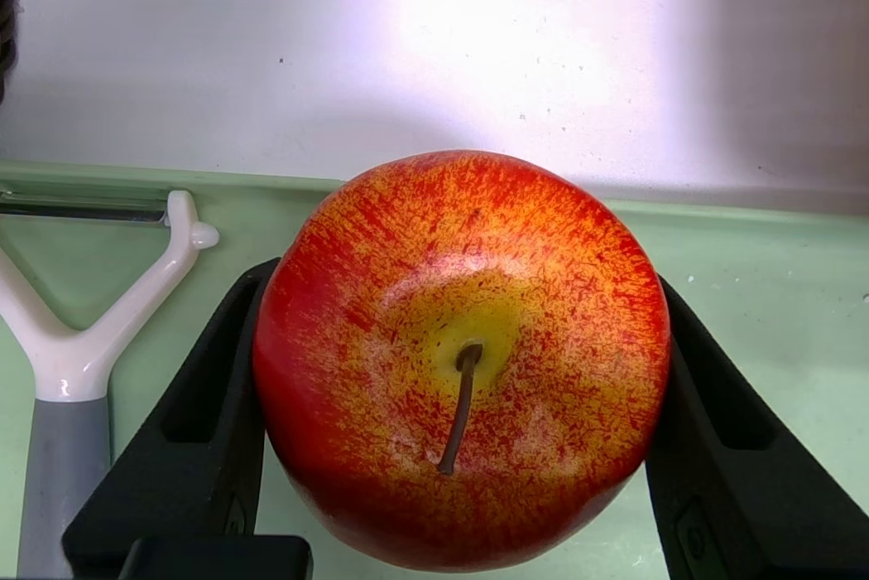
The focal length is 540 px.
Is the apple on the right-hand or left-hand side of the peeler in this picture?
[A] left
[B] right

[B]

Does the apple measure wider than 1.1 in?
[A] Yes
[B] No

[A]

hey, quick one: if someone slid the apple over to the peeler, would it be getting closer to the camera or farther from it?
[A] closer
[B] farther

[B]

